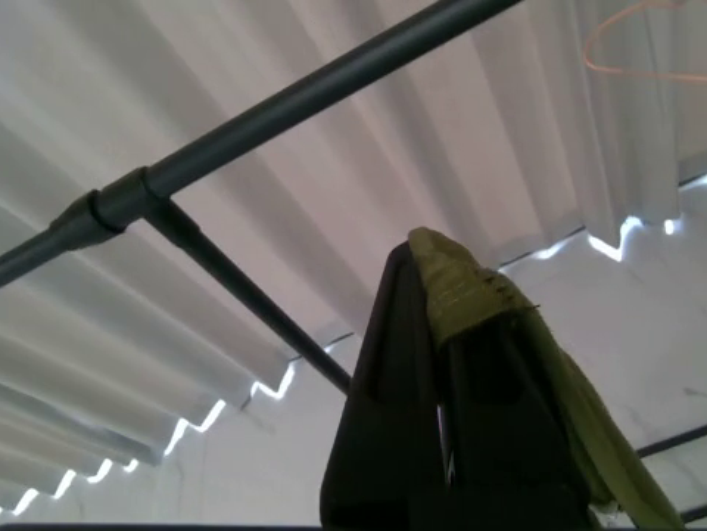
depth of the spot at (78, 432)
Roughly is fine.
1.6m
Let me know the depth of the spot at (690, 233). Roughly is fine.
1.3m
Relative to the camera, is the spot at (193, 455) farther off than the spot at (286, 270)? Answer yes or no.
Yes
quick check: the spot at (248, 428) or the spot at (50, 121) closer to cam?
The spot at (50, 121)
